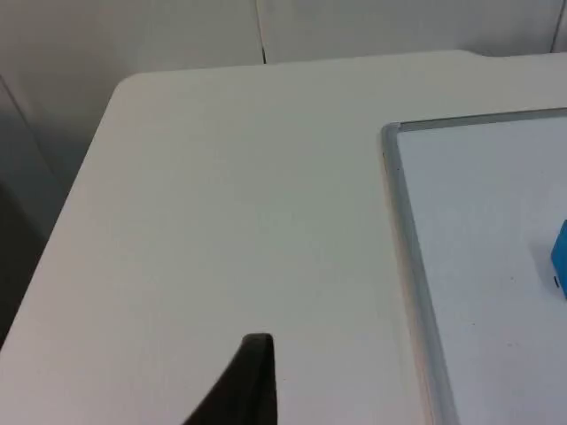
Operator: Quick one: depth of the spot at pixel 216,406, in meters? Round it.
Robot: 0.09
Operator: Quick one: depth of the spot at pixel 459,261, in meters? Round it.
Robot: 0.49
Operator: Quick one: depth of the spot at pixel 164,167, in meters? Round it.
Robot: 0.63
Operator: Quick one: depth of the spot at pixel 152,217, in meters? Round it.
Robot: 0.57
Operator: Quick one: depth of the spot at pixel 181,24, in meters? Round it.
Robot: 0.73
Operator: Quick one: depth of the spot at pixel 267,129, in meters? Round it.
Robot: 0.66
